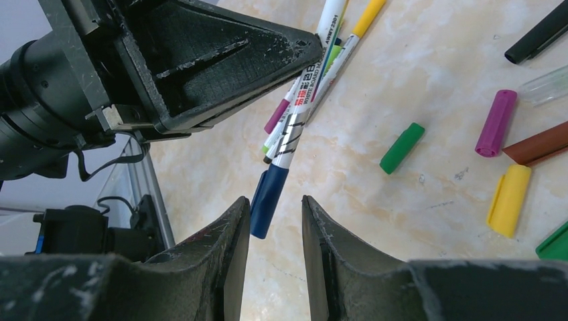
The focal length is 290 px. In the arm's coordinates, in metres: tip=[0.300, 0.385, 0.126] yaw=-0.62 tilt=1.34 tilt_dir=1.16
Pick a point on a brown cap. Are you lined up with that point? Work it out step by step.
Brown cap: at (545, 145)
Spot straight below the gripper: (278, 202)
Gap right in the image ≈ 0.114 m
Gap up in the image ≈ 0.032 m
Image right, in the arm's axes = (cos(yaw), sin(yaw)) = (cos(-0.62), sin(-0.62)) = (0.814, -0.581)
Image up, in the arm's axes = (-sin(yaw), cos(yaw)) = (0.581, 0.814)
Move = gap right · image right + gap up · image up = 0.114 · (0.814, -0.581) + 0.032 · (0.581, 0.814) = (0.111, -0.040) m
Target = tip + move = (0.300, 0.385) + (0.111, -0.040) = (0.411, 0.345) m
Length of the move = √(0.111² + (-0.040)²) = 0.118 m
Lined up (within 0.02 m)? 0.118 ≥ 0.02, so no
